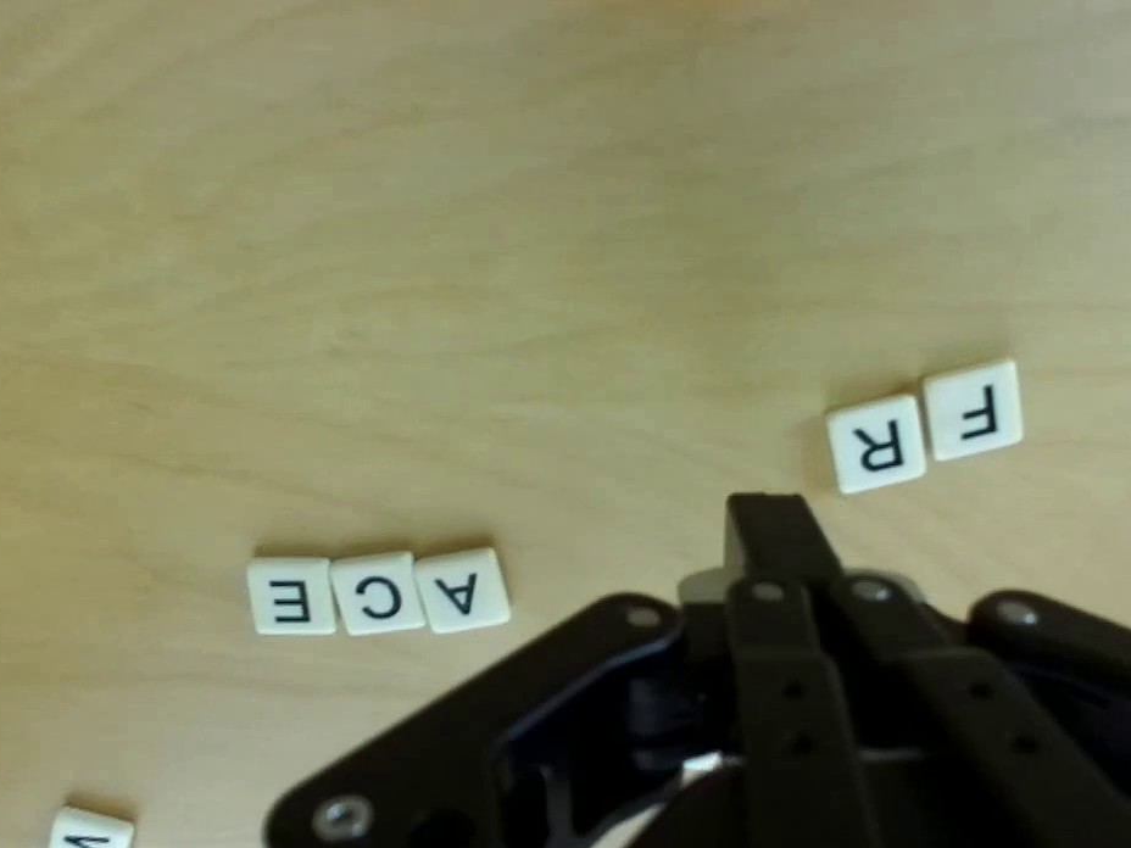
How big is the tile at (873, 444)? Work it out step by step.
Actual span ≈ 1.9 cm
Endpoints: (833, 454), (922, 434)
Span in pixels = √((922 - 833)² + (454 - 434)²) = 91 px
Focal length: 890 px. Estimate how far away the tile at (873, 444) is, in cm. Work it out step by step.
Depth = focal length · actual span / span in pixels = 890 · 1.9 / 91 = 18.6 cm
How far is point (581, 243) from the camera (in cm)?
17.9
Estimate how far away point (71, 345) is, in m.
0.186
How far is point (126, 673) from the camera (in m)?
0.219
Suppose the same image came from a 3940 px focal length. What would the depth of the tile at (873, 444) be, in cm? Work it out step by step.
Depth = focal length · actual span / span in pixels = 3940 · 1.9 / 91 = 82.3 cm
